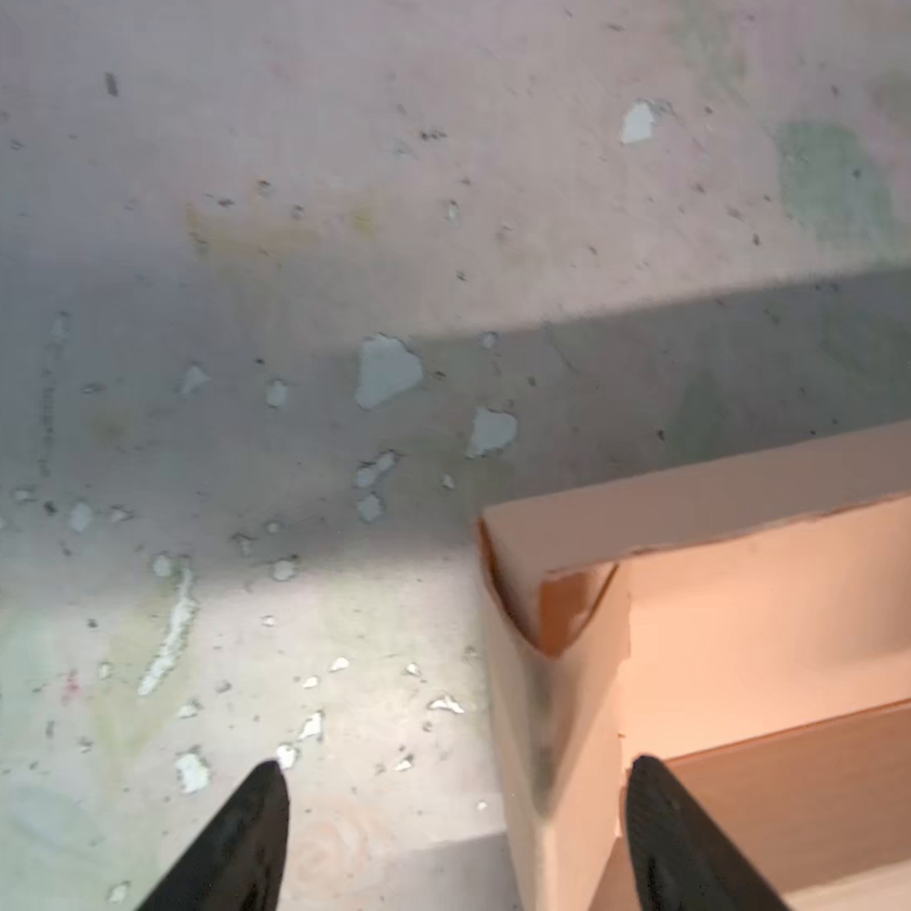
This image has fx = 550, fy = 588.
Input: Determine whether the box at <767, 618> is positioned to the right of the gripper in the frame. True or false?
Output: true
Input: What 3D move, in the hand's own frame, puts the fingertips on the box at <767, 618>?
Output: 94 millimetres to the right, then 23 millimetres down, then 64 millimetres forward
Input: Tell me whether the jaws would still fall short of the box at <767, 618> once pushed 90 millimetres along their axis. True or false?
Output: false
